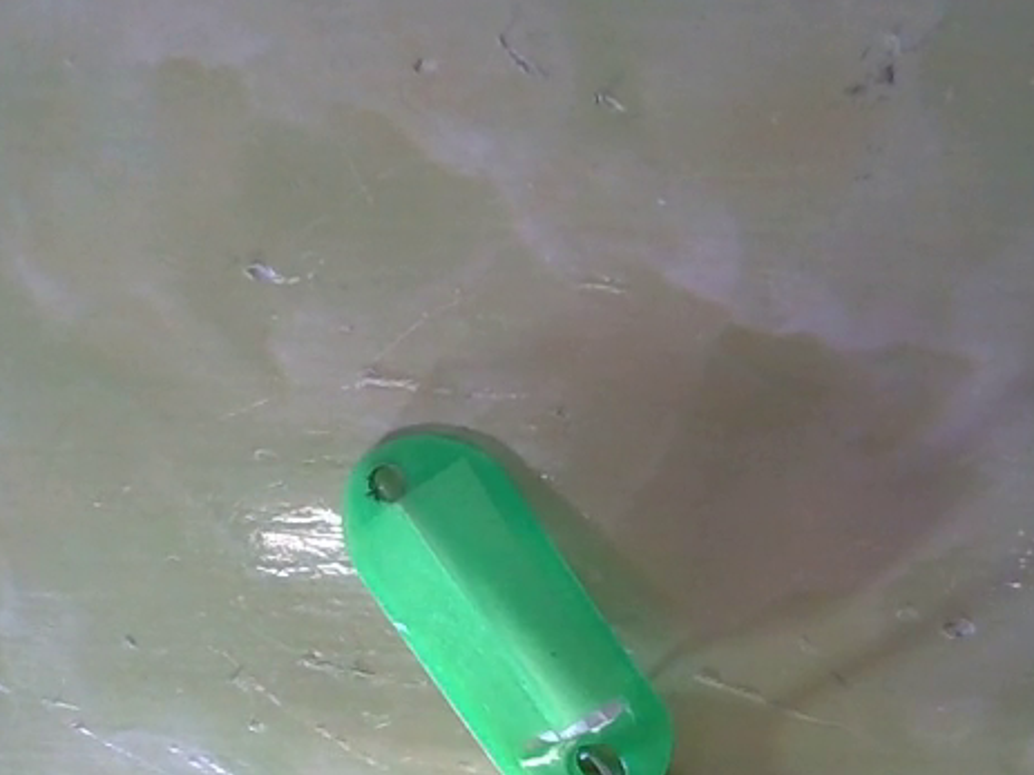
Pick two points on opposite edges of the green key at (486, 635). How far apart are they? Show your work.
Real size ≈ 2.1 cm
Edges: (424, 671), (581, 581)
Size in the image = √((581 − 424)² + (671 − 581)²) = 181 px
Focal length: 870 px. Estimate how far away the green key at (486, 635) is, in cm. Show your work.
Depth = focal length × real size ÷ size in the image = 870 × 2.1 ÷ 181 = 10.1 cm
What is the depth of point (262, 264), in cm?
8.9
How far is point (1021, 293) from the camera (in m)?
0.079
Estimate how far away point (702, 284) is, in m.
0.083
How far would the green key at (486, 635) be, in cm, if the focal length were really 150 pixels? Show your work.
Depth = focal length × real size ÷ size in the image = 150 × 2.1 ÷ 181 = 1.7 cm
